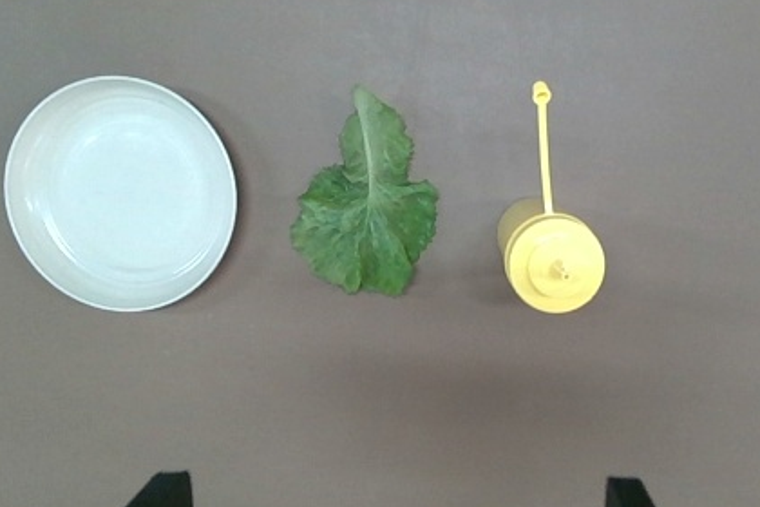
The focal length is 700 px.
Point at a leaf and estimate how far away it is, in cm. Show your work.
Location: (364, 227)
Endpoints: (333, 282), (407, 135)
Span in the image = sqrt((407 - 333)^2 + (282 - 135)^2) = 165 px
Physical span: about 14.2 cm
Depth = focal length * physical span / span in the image = 700 * 14.2 / 165 = 60.2 cm
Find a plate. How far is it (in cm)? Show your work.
Location: (118, 174)
Endpoints: (120, 76), (120, 310)
Span in the image = 310 - 76 = 234 px
Physical span: about 19.9 cm
Depth = focal length * physical span / span in the image = 700 * 19.9 / 234 = 59.5 cm
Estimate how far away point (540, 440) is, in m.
0.63
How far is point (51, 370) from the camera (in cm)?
63.3
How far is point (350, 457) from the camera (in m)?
0.64
